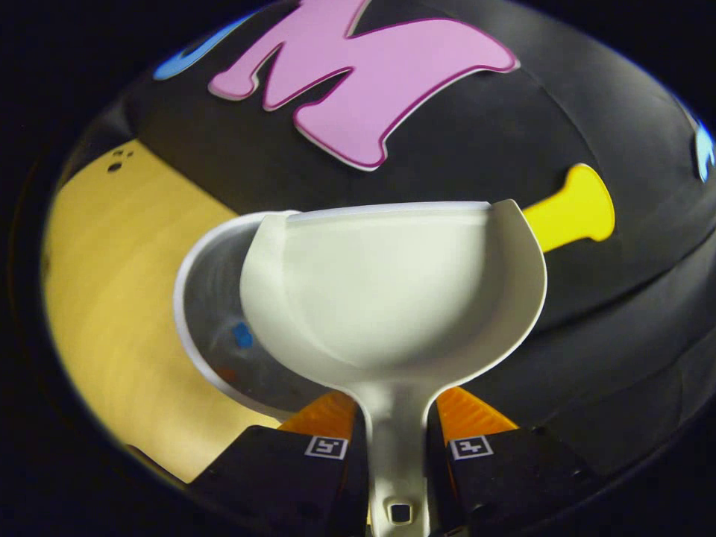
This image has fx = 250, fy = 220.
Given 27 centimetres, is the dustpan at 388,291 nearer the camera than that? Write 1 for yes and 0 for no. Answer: 1
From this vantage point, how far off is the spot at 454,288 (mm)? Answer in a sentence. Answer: The spot at 454,288 has a depth from the camera of 151 millimetres.
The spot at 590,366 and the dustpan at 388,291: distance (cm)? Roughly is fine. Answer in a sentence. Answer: A straight line from the spot at 590,366 to the dustpan at 388,291 would be 59 centimetres long.
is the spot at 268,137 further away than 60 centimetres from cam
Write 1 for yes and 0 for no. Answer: 0
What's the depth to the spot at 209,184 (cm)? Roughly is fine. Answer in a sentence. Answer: From the lens, the spot at 209,184 is about 44 centimetres away.
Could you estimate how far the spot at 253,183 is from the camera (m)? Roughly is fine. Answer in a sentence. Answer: From where the picture was taken, the spot at 253,183 is about 0.41 metres away.
